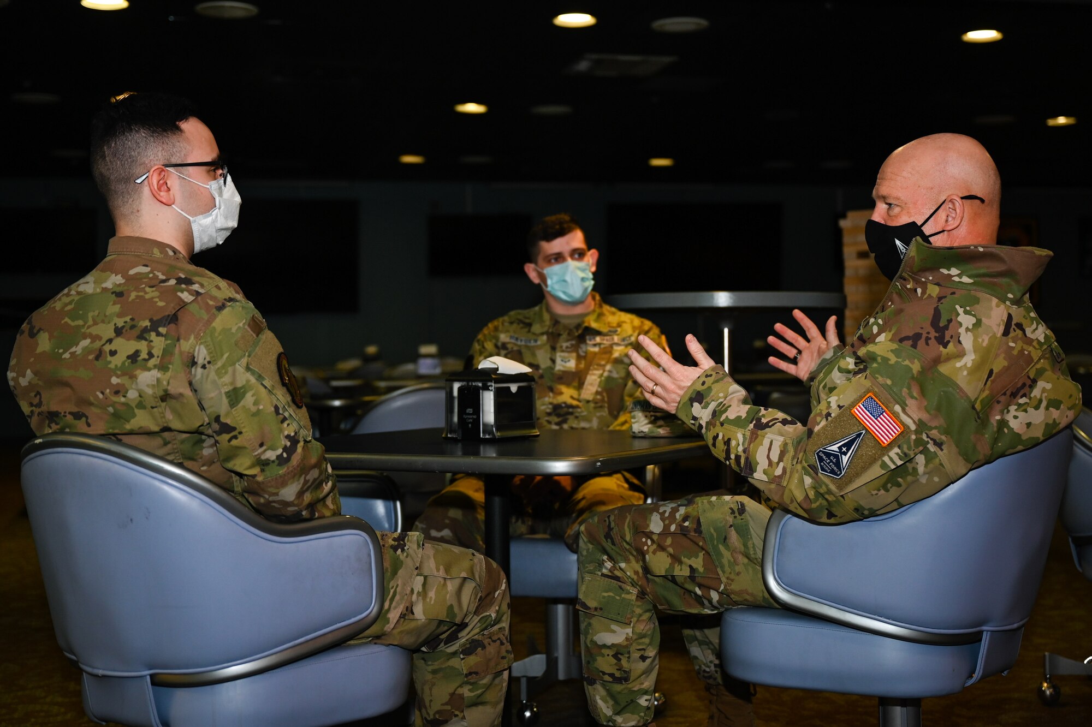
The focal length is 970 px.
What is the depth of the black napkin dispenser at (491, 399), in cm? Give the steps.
Edges: (445, 403), (535, 403)
True size ≈ 19.7 cm
Size in pixels = 535 − 445 = 90 px
Depth = focal length × true size / size in pixels = 970 × 19.7 / 90 = 212.3 cm
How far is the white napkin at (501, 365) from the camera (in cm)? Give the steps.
Edges: (481, 360), (531, 372)
True size ≈ 11.6 cm
Size in pixels = √((531 − 481)² + (372 − 360)²) = 51 px
Depth = focal length × true size / size in pixels = 970 × 11.6 / 51 = 220.6 cm
